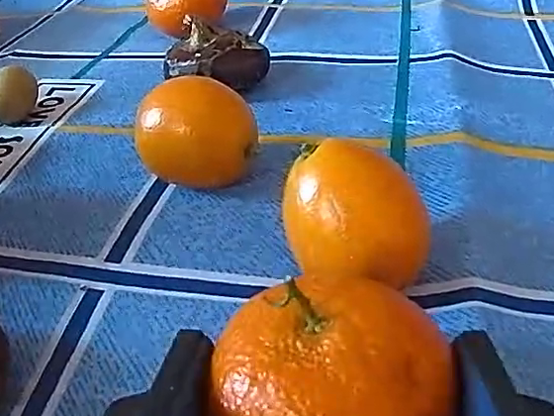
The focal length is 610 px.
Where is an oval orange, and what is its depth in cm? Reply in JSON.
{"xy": [356, 211], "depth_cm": 13.9}
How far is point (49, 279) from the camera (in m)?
0.160
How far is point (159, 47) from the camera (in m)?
0.309
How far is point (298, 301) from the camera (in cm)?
10.6
